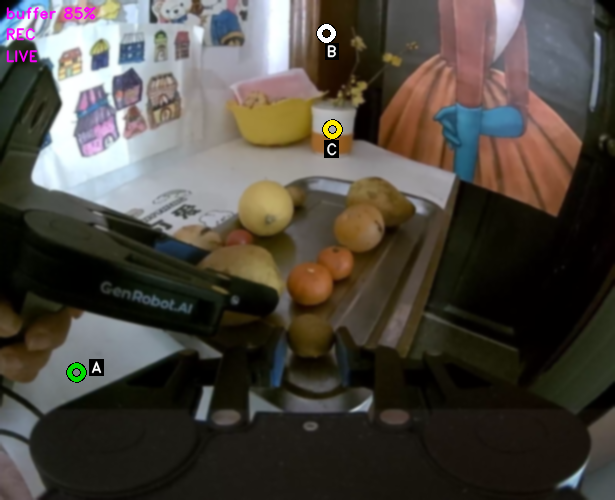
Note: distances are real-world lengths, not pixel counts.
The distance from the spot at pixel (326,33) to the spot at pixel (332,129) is 32 centimeters.
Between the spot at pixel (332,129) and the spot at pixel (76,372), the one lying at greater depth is the spot at pixel (332,129).
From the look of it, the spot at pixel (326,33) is 53 centimeters from the camera.
